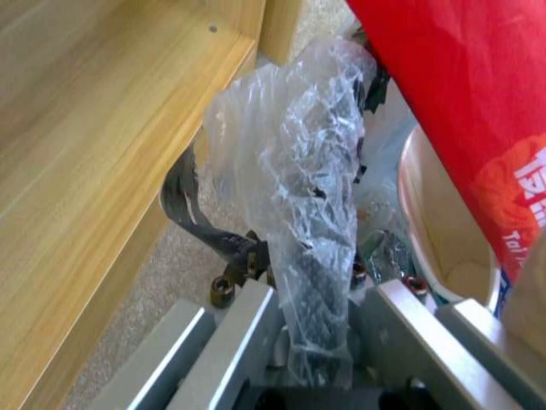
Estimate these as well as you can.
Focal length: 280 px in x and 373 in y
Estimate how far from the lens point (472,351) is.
The distance between the lens and point (472,351) is 7.7 cm.
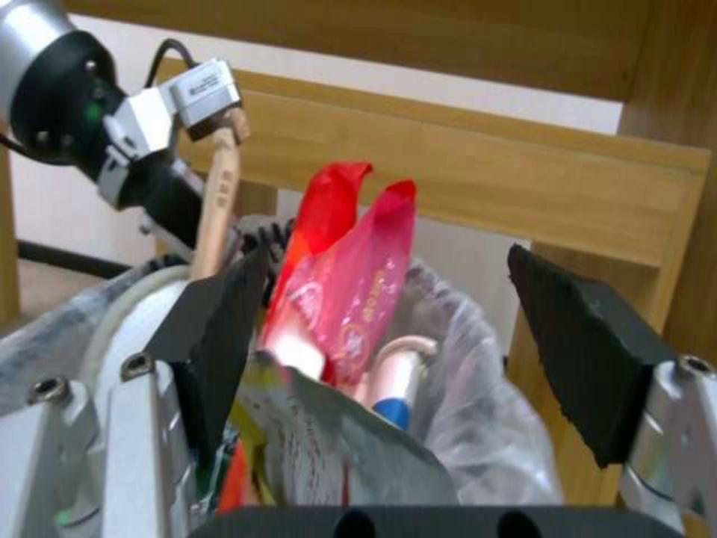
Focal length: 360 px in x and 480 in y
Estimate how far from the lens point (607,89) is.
The distance between the lens and point (607,89) is 59.3 cm.
